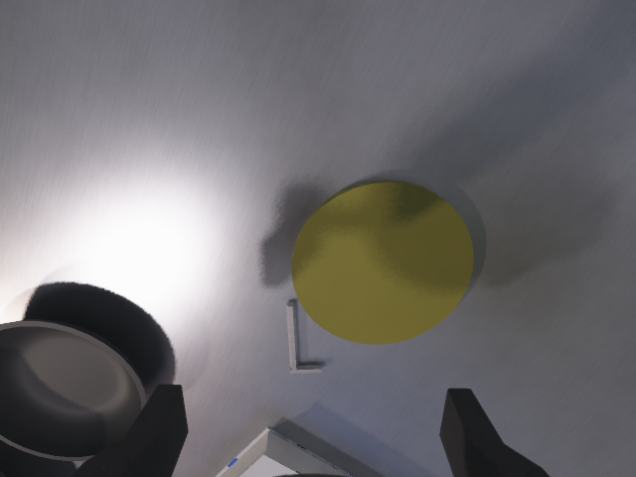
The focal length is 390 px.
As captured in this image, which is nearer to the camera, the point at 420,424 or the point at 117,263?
the point at 117,263

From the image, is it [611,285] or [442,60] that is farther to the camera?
[611,285]

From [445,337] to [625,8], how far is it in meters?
0.157

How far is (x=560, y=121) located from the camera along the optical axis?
0.161m

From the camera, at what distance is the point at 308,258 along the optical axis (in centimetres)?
18.0

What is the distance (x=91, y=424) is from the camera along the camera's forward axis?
8.46 inches

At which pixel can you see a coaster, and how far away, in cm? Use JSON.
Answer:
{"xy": [382, 262], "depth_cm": 18.1}

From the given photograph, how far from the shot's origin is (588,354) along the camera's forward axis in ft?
0.688

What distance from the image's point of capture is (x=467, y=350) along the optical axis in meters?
0.207

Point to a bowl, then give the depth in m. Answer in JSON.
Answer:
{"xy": [65, 390], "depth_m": 0.209}

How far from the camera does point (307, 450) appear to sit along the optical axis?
0.235m

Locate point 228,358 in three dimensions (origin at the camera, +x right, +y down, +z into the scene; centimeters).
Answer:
(-4.8, 6.4, 20.7)

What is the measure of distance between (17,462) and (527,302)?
30.9cm

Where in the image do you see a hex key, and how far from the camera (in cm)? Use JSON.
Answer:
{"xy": [293, 345], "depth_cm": 20.0}

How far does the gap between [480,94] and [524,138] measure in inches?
1.08

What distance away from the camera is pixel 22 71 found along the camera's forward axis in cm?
15.1

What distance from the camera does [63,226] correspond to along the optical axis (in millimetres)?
176

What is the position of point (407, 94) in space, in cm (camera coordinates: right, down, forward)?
(3.6, -5.8, 15.6)

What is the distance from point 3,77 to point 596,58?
0.760 feet

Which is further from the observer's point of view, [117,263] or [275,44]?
[117,263]
